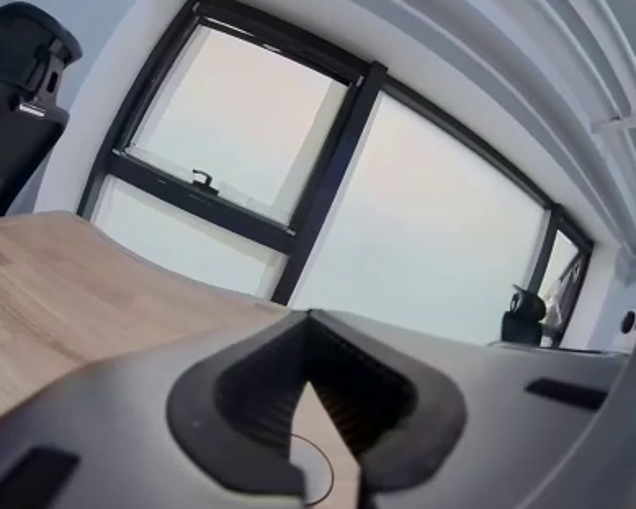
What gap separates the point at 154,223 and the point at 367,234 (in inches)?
35.91

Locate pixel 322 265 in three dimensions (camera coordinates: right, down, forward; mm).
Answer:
(22, 51, 1101)

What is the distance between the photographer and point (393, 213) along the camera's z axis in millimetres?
1125

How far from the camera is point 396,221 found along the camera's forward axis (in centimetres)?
113.8

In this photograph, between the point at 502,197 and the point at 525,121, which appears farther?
the point at 502,197

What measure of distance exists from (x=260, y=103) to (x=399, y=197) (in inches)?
29.83

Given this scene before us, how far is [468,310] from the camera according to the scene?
1384 mm

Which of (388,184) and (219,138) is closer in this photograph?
(219,138)

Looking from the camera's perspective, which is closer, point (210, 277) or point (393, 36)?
point (393, 36)

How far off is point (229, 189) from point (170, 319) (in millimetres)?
648

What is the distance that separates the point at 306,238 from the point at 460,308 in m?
1.03

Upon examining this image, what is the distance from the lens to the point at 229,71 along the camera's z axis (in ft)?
2.60

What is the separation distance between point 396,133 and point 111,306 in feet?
3.94

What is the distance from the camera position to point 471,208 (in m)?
1.24

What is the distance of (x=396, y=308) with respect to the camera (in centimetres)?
124.2

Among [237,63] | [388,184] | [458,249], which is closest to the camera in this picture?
[237,63]

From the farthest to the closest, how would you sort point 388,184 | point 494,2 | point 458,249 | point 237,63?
1. point 458,249
2. point 388,184
3. point 237,63
4. point 494,2

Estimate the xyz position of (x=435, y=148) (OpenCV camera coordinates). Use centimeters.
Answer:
(60.6, -51.0, 110.5)

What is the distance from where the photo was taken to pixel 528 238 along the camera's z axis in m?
1.42

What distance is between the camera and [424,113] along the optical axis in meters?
1.02

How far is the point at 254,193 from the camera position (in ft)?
3.16

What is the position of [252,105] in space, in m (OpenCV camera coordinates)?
(-0.267, -0.600, 0.858)

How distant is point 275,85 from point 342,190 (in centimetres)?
53.9
